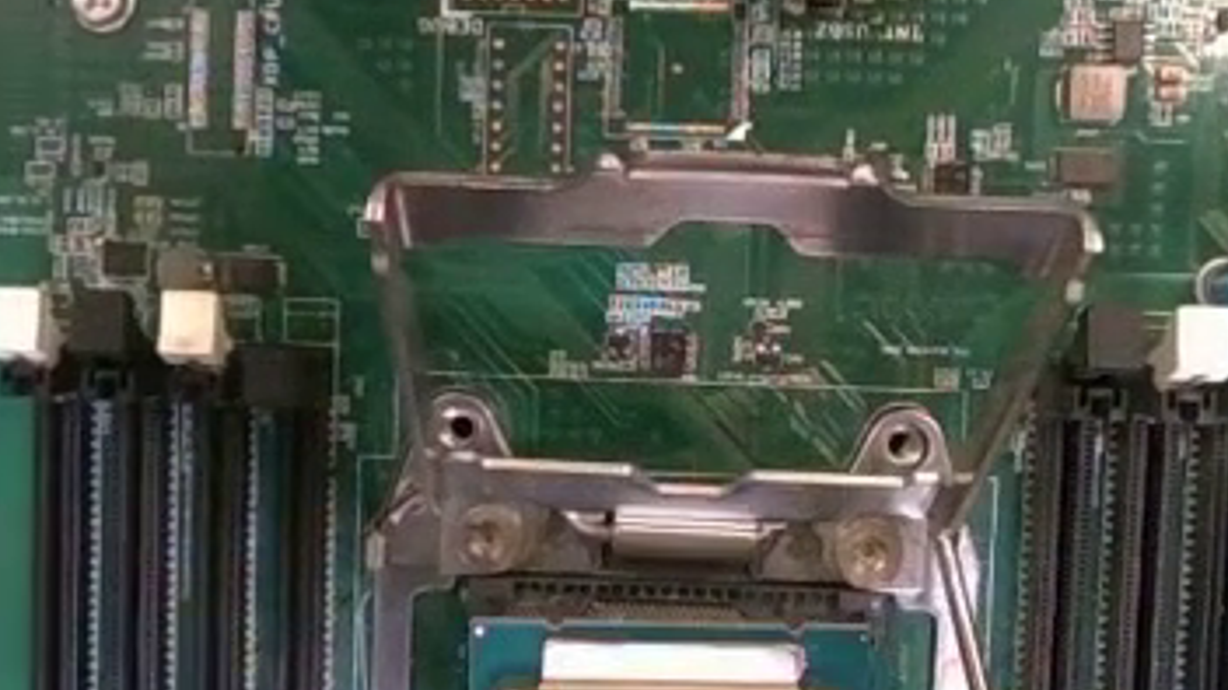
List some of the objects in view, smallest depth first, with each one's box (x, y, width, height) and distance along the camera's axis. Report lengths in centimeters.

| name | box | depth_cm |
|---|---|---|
| silver screw | [833, 515, 73, 73] | 16.9 |
| silver screw | [458, 504, 70, 67] | 17.1 |

